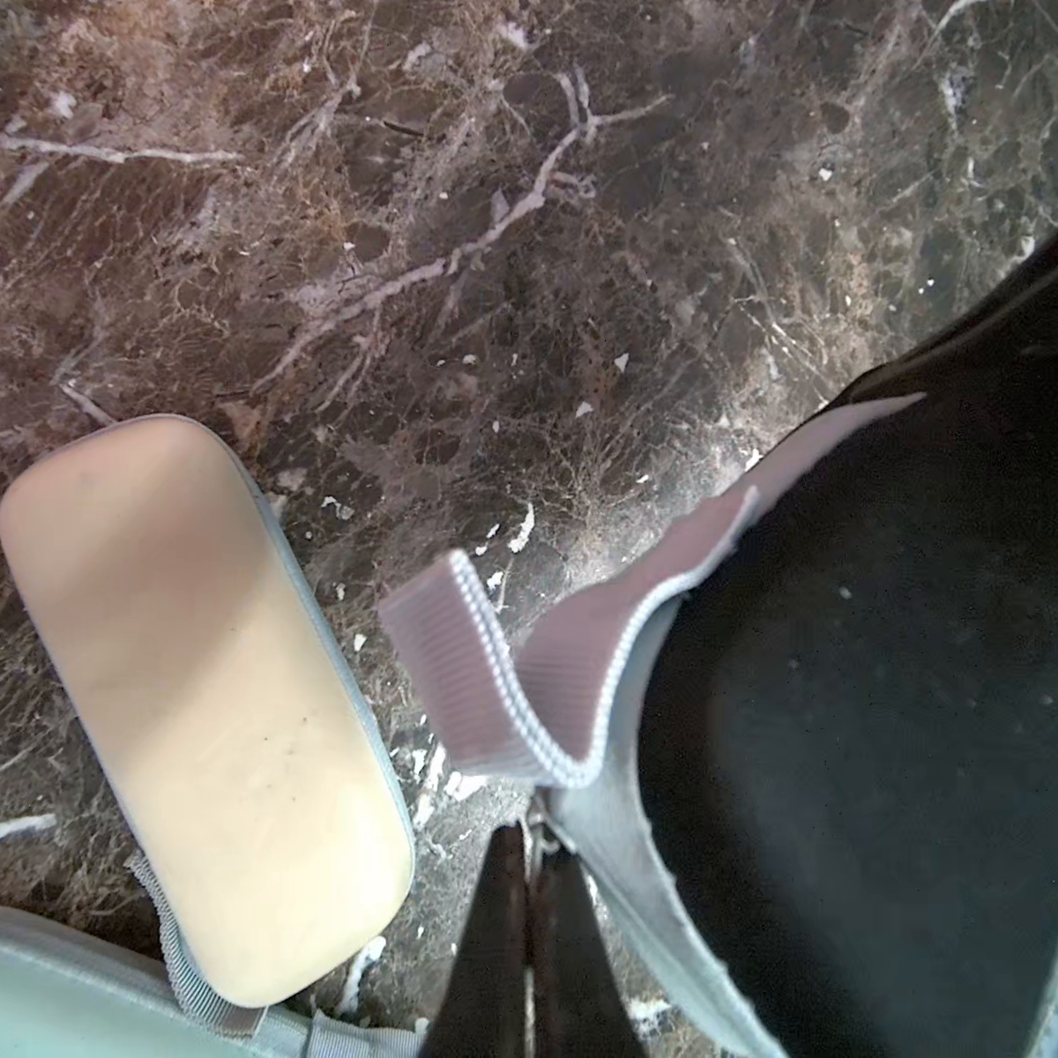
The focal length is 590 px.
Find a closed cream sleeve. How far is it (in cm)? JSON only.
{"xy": [199, 696], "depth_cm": 18.4}
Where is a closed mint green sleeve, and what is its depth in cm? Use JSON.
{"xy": [6, 995], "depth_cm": 17.3}
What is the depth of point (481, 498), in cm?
25.4
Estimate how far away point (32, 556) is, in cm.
17.5
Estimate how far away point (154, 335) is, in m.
0.229
